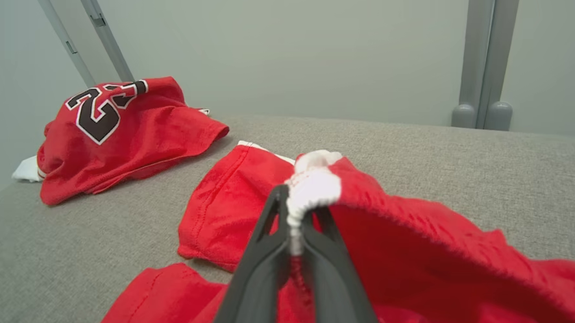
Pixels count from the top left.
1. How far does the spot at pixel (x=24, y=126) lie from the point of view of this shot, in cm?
72.1
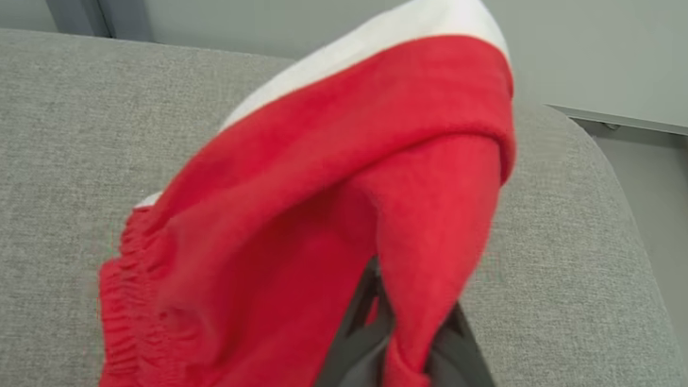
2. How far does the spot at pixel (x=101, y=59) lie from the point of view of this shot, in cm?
22.1
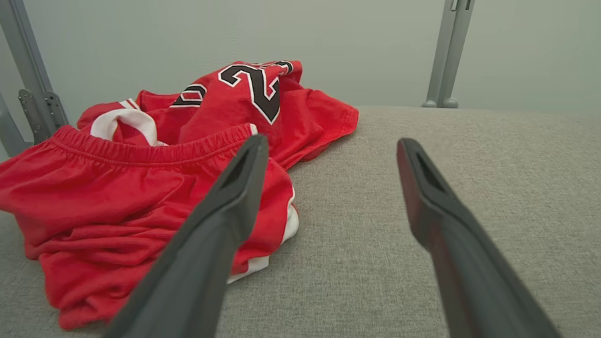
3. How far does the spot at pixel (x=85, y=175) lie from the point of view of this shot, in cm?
22.0
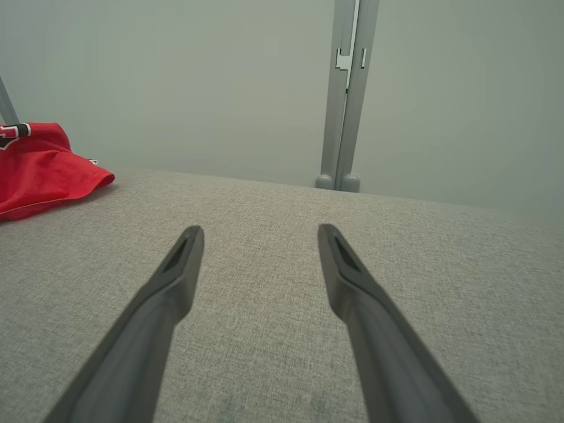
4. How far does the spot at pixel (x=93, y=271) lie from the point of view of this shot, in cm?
21.2
